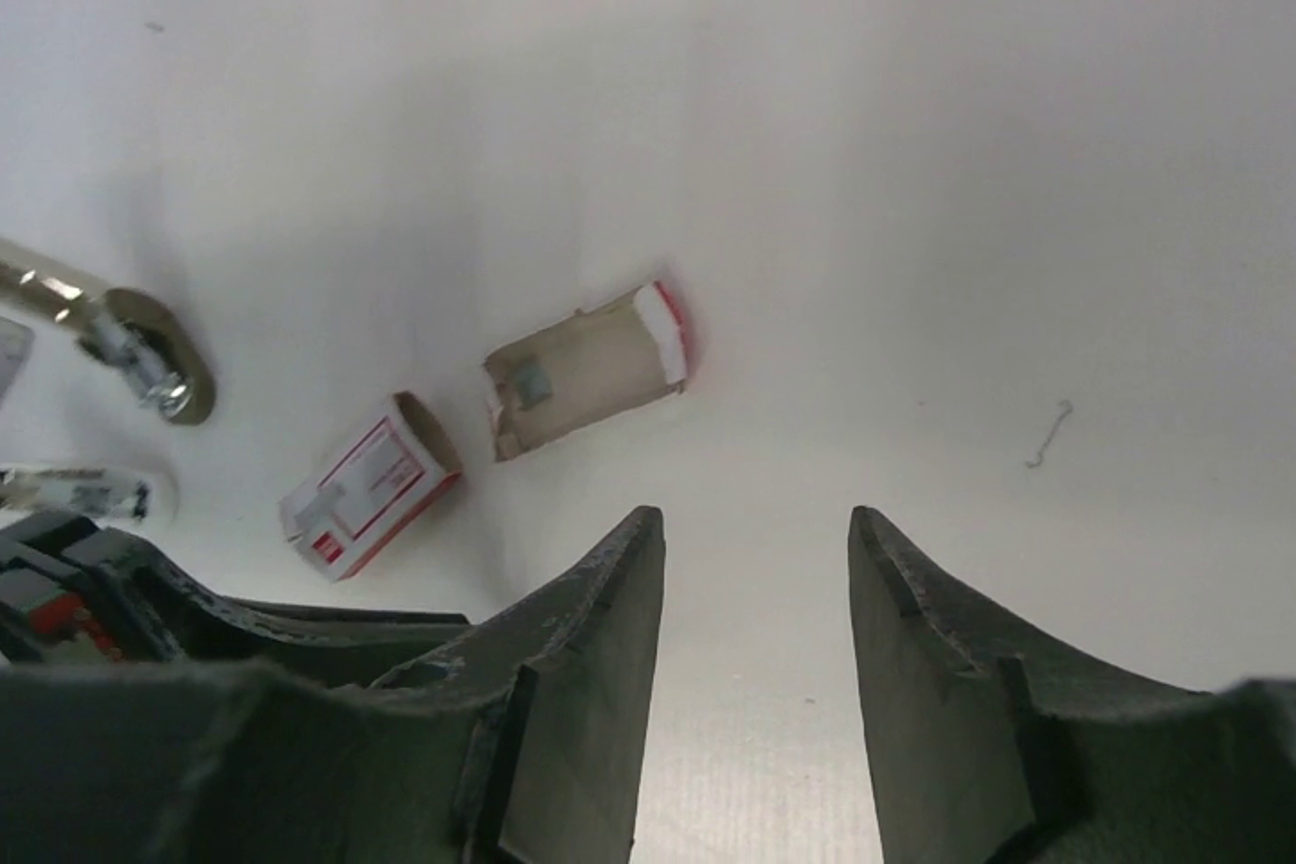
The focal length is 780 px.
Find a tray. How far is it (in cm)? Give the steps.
Position in the image: (591, 369)
Opposite edges: (563, 318), (603, 419)
Size in the image = sqrt((603 - 563)^2 + (419 - 318)^2) = 109 px
Physical size: about 3.9 cm
Distance from the camera = focal length * physical size / size in the image = 780 * 3.9 / 109 = 27.9 cm
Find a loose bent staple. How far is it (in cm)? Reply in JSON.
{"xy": [1048, 434], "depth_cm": 21.4}
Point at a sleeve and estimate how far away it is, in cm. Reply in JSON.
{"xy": [368, 483], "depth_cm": 27.7}
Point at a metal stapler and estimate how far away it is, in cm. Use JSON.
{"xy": [130, 344], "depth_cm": 32.5}
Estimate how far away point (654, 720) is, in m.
0.25
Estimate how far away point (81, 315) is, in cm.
32.1
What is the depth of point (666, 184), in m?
0.26
